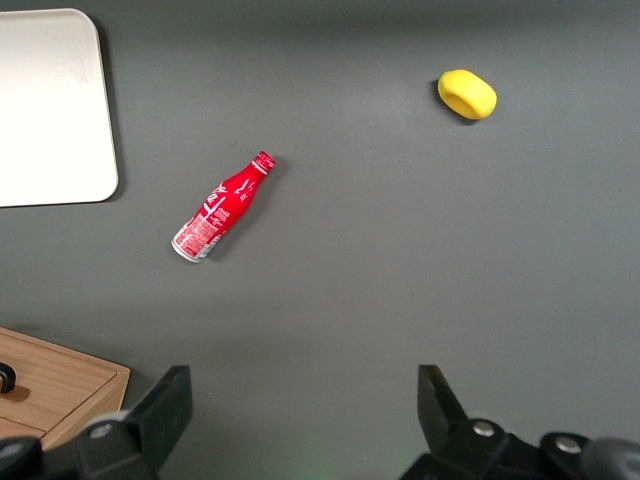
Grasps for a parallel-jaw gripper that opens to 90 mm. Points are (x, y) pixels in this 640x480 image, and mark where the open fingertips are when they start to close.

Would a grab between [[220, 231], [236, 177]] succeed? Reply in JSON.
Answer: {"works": false, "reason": "too_narrow"}

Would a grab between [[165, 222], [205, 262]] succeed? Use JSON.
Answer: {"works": false, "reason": "off_balance"}

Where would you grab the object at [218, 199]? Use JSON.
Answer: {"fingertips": [[208, 188], [246, 222]]}

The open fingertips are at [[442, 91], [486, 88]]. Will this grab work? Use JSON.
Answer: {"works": false, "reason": "too_narrow"}

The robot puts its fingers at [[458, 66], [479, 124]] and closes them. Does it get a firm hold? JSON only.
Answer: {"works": true}

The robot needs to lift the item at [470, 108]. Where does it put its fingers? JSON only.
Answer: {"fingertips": [[451, 117], [477, 74]]}

